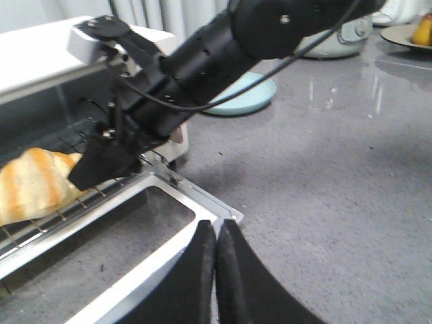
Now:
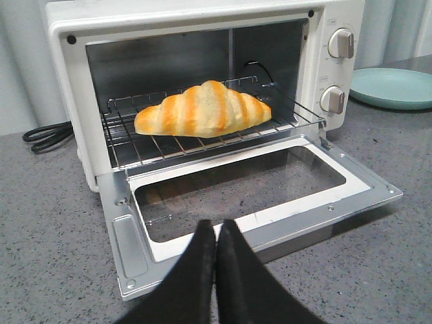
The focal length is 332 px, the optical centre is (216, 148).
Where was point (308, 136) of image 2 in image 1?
[157, 173]
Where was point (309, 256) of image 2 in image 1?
hidden
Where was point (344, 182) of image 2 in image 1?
[194, 217]
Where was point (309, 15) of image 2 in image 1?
[124, 60]
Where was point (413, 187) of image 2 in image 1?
[254, 197]
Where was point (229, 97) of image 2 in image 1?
[57, 167]
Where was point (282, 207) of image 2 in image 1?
[139, 268]
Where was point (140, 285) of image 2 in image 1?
out of view
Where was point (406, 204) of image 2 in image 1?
[250, 217]
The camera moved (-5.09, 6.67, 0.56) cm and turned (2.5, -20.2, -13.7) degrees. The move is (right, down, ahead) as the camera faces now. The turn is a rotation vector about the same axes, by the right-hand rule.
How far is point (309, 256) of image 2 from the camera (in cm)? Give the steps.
Same point in image 1: hidden, so can't triangulate
Estimated depth ≈ 31.7 cm
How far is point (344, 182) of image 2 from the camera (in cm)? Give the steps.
Same point in image 1: (194, 217)
Lens distortion: small
Corrected for the turn = (194, 217) rotated by (-2.5, 20.2, 13.7) degrees = (294, 242)
Parallax in y = 242 - 182 = 60 px
Pixels from centre = 242 - 148 = 94 px
Depth = (focal length · move down - pixels from centre · move ahead) / parallax = (332 · 6.67 - 94 · 0.56) / 60 = (2214.44 - 52.64) / 60 = 2161.8 / 60 = 36.0 cm
